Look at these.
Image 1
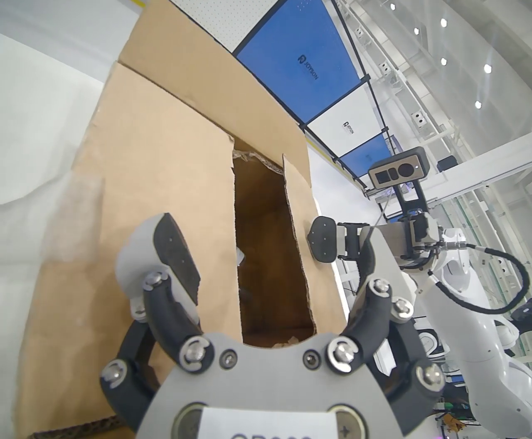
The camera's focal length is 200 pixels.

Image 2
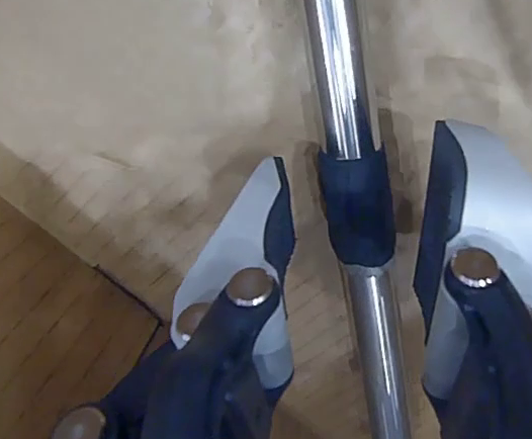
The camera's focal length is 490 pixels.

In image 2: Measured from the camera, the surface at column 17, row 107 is 0.2 m away.
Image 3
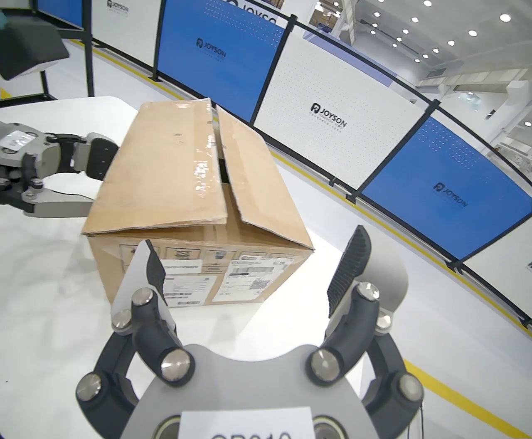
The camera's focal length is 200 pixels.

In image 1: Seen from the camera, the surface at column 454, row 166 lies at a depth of 5.4 m.
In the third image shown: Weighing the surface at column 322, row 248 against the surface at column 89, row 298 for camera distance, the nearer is the surface at column 89, row 298.
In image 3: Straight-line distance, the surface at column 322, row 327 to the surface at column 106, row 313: 0.4 m.
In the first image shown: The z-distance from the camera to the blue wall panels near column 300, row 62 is 2.2 m.
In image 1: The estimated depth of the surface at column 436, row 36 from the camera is 5.3 m.
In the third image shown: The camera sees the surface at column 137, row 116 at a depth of 0.3 m.
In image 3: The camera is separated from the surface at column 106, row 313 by 0.3 m.
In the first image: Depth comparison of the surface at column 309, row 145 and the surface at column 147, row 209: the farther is the surface at column 309, row 145.
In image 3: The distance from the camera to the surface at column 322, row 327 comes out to 0.4 m.
